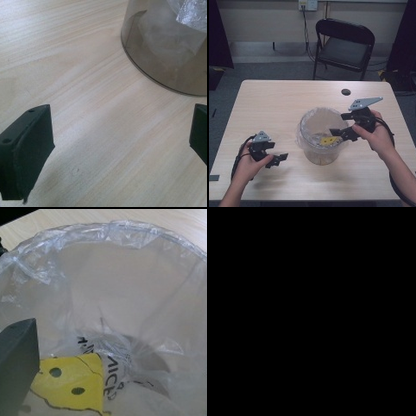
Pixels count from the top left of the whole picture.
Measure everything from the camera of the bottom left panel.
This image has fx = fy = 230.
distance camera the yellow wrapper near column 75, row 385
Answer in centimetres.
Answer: 14.7
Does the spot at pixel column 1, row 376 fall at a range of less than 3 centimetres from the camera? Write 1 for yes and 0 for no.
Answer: 0
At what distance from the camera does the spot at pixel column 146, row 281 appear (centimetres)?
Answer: 19.4
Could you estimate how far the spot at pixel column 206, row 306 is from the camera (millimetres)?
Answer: 158
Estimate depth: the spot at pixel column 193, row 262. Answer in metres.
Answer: 0.161
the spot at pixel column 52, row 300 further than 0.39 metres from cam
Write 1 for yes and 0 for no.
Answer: 0
